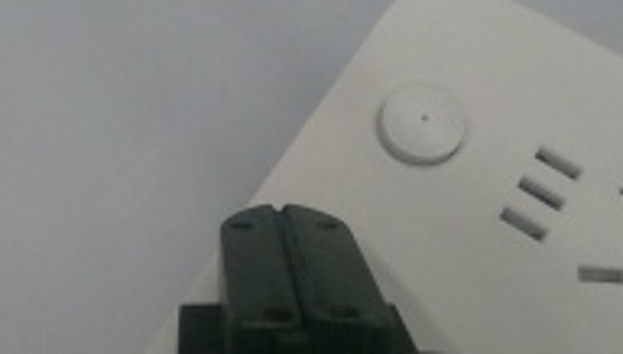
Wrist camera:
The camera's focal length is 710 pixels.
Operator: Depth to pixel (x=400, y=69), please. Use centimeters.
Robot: 12.8 cm
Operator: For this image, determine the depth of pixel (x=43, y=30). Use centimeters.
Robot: 15.8 cm
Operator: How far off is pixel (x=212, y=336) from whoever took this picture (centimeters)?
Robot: 8.1 cm
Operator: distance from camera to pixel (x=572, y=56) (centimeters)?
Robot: 13.3 cm
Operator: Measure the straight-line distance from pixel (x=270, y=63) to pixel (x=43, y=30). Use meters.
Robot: 0.053 m
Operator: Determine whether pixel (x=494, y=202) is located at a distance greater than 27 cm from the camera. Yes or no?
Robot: no
